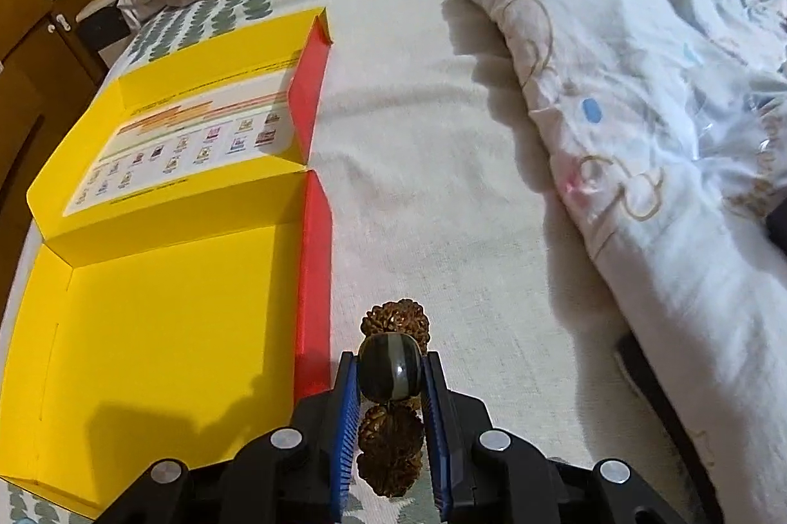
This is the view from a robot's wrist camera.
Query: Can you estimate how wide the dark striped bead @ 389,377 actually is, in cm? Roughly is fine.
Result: 2 centimeters
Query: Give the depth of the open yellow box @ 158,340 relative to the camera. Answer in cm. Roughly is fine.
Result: 28 centimeters
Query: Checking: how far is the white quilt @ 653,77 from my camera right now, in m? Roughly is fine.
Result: 0.25 meters
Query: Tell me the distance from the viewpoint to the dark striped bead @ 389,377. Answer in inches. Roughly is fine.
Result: 4 inches
